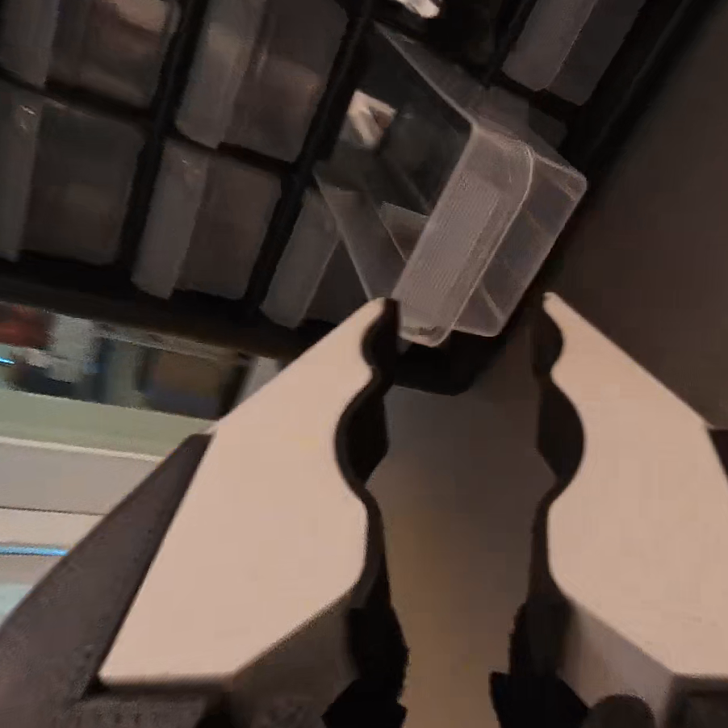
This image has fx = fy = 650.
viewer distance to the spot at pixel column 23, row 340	399.9 cm
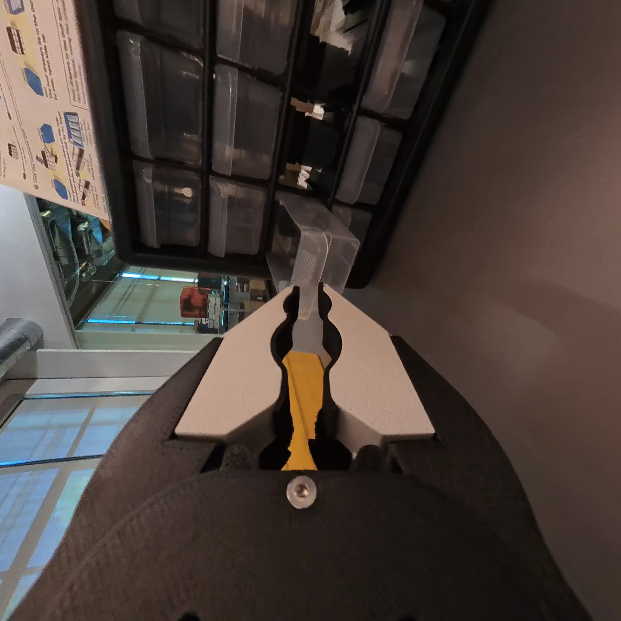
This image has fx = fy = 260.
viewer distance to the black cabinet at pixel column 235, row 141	16.6 cm
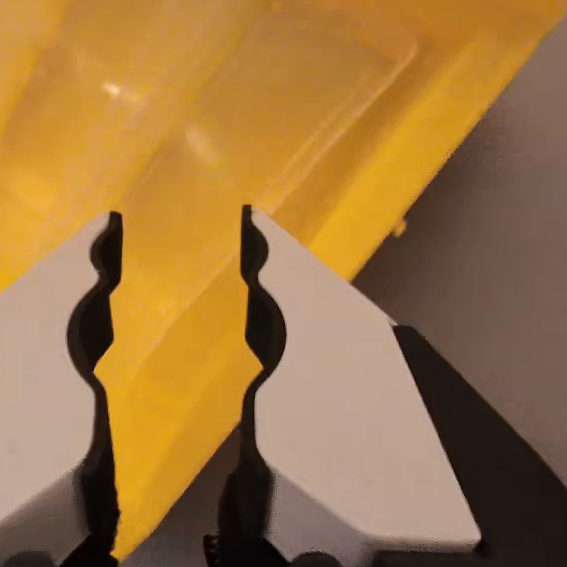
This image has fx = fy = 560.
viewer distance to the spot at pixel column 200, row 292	23.0 cm
